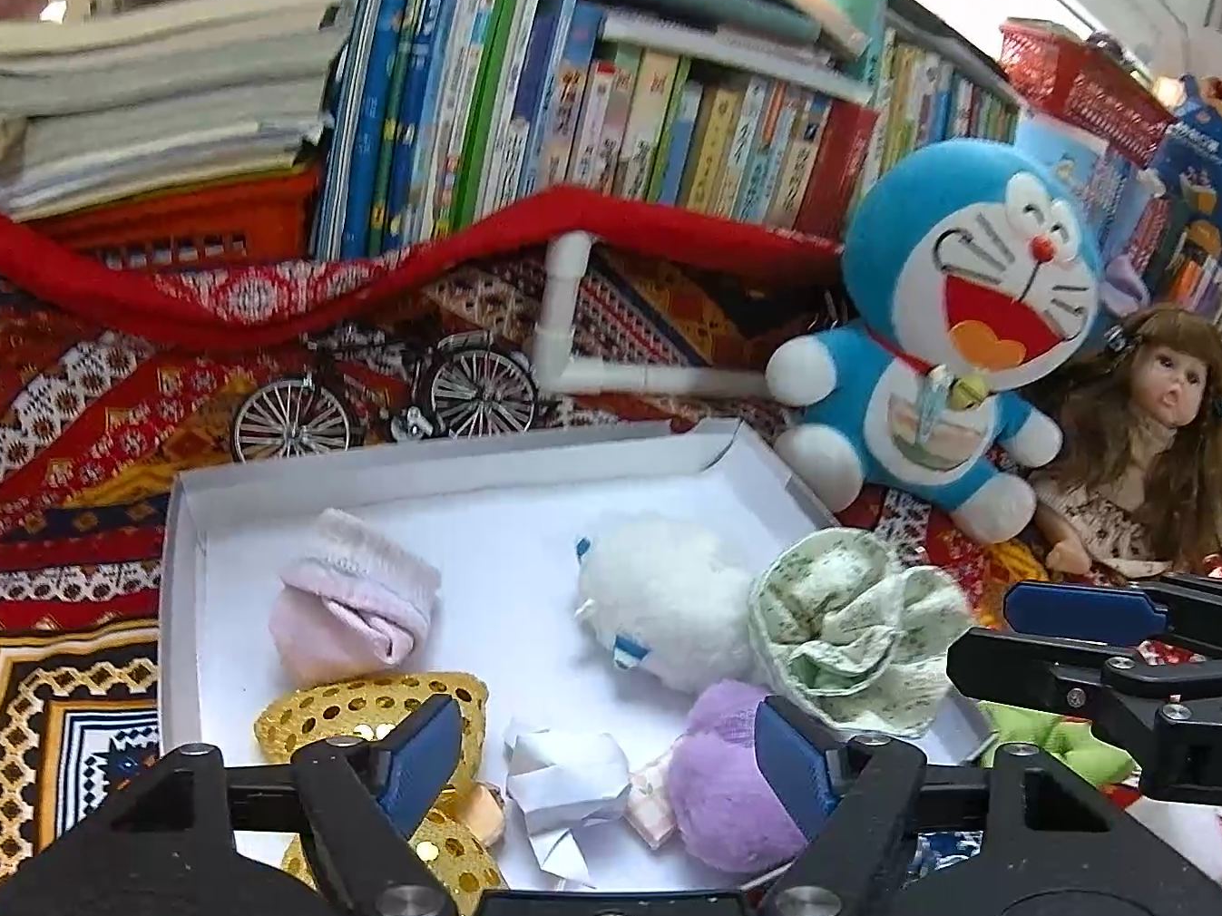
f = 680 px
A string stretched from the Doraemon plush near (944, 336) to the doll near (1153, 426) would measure 252 mm.
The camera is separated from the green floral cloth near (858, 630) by 234 mm.
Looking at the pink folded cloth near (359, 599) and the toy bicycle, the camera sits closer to the pink folded cloth.
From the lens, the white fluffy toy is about 256 mm away.
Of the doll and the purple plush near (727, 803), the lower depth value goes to the purple plush.
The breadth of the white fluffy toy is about 69 mm.
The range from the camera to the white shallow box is 315 mm.
